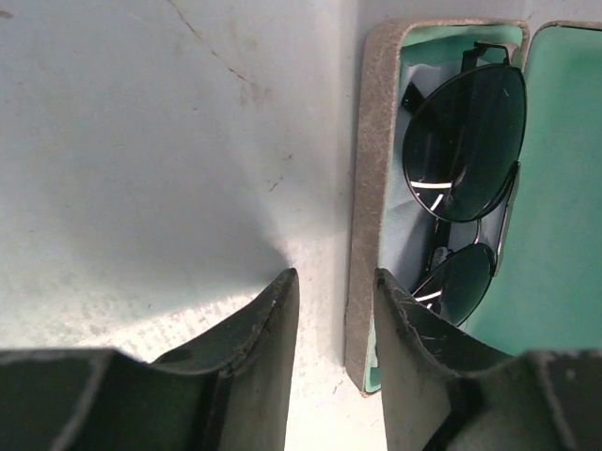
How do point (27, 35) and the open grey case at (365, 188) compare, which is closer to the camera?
point (27, 35)
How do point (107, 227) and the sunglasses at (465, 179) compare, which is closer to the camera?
point (107, 227)
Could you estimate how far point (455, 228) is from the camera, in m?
approx. 0.161m
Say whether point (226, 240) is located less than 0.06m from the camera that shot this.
nope
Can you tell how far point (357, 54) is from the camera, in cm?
approx. 12.2cm
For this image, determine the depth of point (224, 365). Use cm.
approx. 6.2cm
